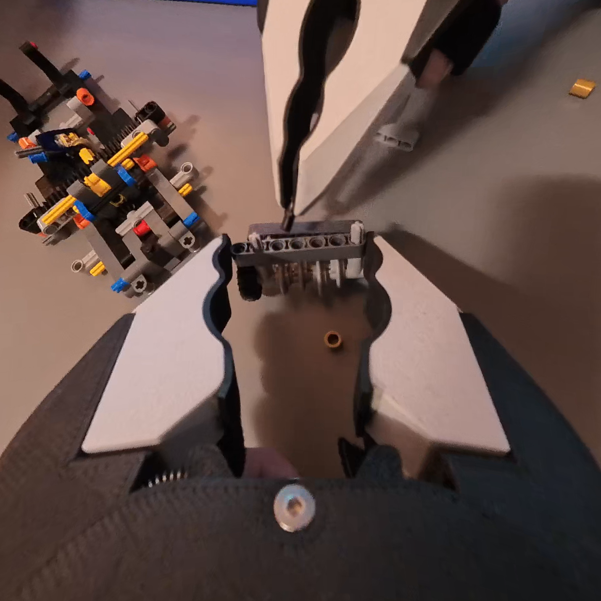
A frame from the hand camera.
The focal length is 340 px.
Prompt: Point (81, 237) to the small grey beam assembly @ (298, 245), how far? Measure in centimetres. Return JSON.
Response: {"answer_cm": 14.2}

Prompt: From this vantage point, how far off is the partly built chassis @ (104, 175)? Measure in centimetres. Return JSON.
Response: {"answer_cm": 16.6}

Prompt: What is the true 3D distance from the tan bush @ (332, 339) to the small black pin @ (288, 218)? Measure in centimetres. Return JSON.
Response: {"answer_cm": 5.8}

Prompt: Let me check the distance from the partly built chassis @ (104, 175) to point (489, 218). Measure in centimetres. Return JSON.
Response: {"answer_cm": 19.1}

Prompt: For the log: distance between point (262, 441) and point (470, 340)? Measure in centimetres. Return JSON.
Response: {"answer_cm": 10.3}

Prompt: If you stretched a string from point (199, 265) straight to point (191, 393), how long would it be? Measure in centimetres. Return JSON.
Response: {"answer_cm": 5.0}

